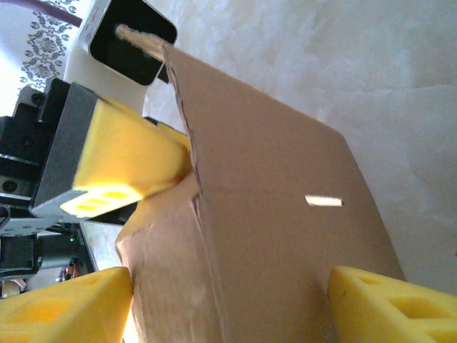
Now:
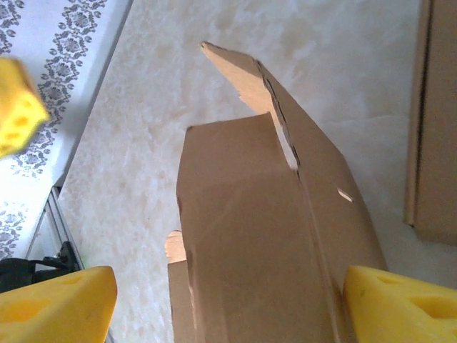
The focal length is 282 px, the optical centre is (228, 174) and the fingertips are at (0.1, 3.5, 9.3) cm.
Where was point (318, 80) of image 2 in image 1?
[346, 32]
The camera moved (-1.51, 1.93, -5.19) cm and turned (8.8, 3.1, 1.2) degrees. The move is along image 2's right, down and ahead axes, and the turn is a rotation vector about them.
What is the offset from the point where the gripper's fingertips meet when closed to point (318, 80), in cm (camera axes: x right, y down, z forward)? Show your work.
Match in image 1: (346, 32)
Lens distortion: small
Corrected for the turn = (346, 32) rotated by (-8.8, -3.1, -1.2) degrees = (320, 83)
Disparity in y = 83 - 80 = 3 px, too small to triangulate
Estimated depth: about 27.5 cm
Right of the camera = (x - centre x) * depth / focal length = (318 - 228) * 27.5 / 282 = 8.8 cm
Down from the camera = (y - centre y) * depth / focal length = (80 - 174) * 27.5 / 282 = -9.2 cm
Offset = (right, down, depth) - fingertips = (8.8, -9.2, 27.5) - (0.1, 3.5, 9.3) = (8.7, -12.7, 18.2) cm
Between the fingers? no
